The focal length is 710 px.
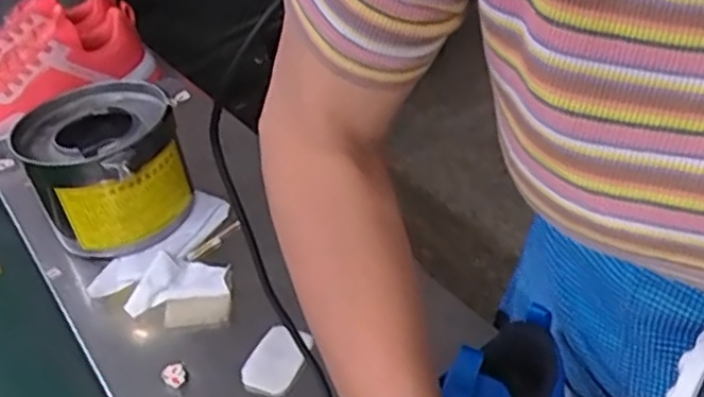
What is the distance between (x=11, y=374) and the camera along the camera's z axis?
596 mm

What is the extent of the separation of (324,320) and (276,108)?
10.6cm

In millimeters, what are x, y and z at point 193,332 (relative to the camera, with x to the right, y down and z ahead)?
(-130, 110, 583)

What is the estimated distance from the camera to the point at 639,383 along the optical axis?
1.346 feet

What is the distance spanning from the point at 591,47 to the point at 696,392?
187mm

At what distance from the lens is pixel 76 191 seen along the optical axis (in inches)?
23.78

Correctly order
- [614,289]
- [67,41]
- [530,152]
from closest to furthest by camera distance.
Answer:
[530,152] → [614,289] → [67,41]

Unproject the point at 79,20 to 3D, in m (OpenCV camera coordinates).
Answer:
(-0.332, -0.216, 0.862)

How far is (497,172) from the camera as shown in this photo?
1755mm

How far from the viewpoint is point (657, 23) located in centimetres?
22.5

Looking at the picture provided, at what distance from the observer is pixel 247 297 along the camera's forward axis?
0.598 metres

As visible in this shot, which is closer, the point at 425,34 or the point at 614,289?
the point at 425,34

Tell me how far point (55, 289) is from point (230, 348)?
18.3 cm

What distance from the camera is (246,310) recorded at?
59.0 centimetres

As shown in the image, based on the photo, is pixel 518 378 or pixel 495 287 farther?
pixel 495 287

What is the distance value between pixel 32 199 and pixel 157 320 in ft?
1.075

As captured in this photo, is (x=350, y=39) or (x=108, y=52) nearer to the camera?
(x=350, y=39)

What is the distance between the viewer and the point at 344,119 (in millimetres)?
328

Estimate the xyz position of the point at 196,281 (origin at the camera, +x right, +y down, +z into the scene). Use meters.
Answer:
(-0.136, 0.073, 0.621)

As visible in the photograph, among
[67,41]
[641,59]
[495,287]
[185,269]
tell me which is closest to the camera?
[641,59]

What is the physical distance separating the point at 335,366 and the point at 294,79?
13.7cm

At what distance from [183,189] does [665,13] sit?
1.704 ft

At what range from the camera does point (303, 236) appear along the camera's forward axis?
0.336m
